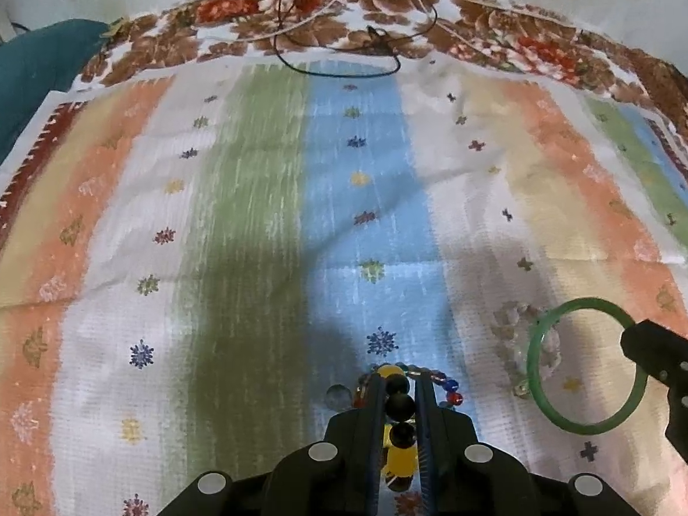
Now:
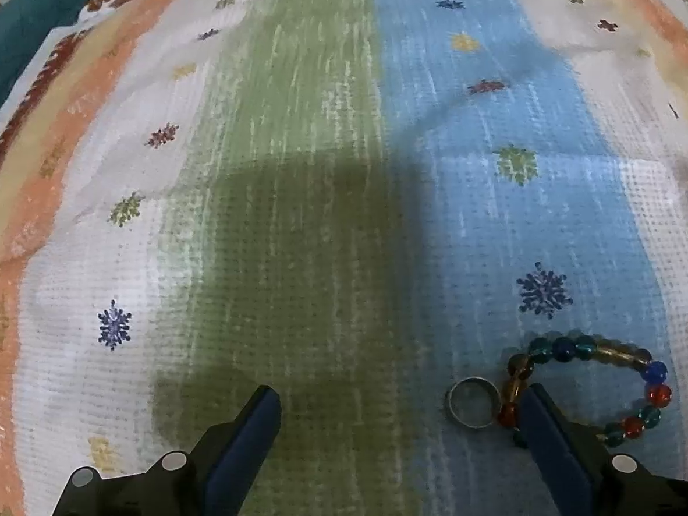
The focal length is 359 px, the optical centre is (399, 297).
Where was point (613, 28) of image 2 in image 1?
[480, 147]
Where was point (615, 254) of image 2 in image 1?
[430, 320]
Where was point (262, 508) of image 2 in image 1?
[230, 451]
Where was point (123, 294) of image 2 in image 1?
[148, 336]
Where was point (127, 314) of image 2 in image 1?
[151, 348]
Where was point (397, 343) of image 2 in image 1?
[301, 367]
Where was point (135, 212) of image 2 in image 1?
[155, 288]
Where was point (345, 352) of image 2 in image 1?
[275, 371]
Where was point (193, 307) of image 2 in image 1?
[194, 345]
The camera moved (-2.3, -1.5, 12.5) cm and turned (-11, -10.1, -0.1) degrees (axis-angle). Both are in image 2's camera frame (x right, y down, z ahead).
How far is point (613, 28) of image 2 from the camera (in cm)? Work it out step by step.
In image 1: (480, 147)
Lens distortion: too large to triangulate
Depth by eye ≈ 20.0 cm
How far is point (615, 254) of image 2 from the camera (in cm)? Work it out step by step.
In image 1: (430, 320)
Lens distortion: too large to triangulate
Depth by eye ≈ 13.4 cm
